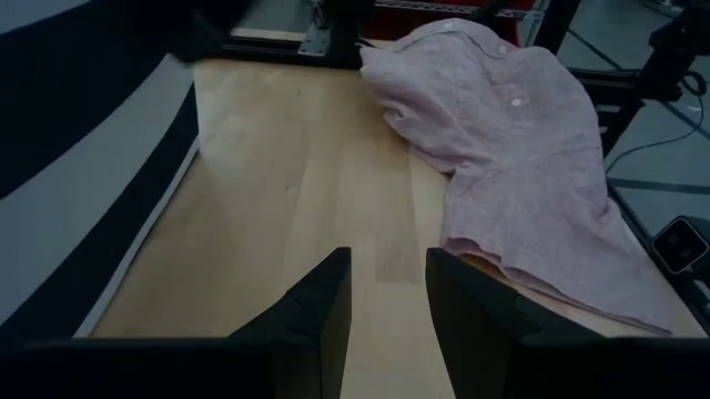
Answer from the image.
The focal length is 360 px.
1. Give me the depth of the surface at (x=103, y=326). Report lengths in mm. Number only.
267
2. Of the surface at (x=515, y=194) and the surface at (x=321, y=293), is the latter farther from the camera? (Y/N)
N.
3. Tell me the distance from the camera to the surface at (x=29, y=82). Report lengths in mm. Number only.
156
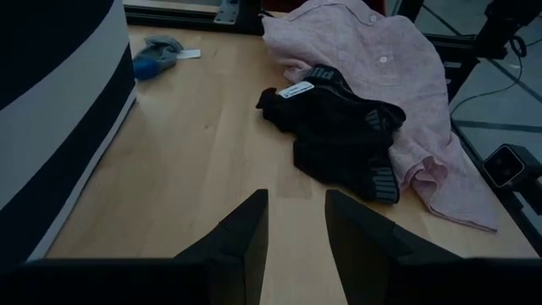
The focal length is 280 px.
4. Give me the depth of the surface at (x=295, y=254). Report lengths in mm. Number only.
267
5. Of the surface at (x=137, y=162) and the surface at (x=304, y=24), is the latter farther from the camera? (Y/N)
Y.
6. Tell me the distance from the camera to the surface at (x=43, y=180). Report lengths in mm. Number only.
222
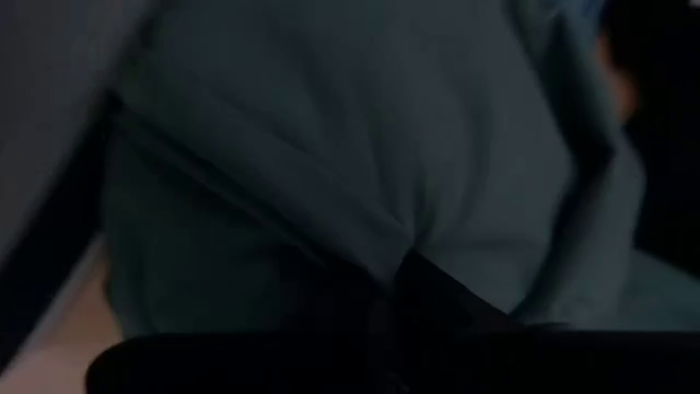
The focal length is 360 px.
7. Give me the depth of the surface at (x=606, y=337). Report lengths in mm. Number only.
36
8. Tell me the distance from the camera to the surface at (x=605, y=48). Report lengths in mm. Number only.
213
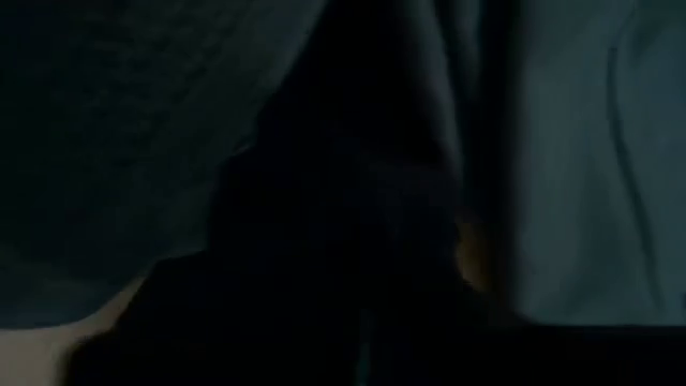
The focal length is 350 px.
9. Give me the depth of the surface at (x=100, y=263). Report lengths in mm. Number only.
79
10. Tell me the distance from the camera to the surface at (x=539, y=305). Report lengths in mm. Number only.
106
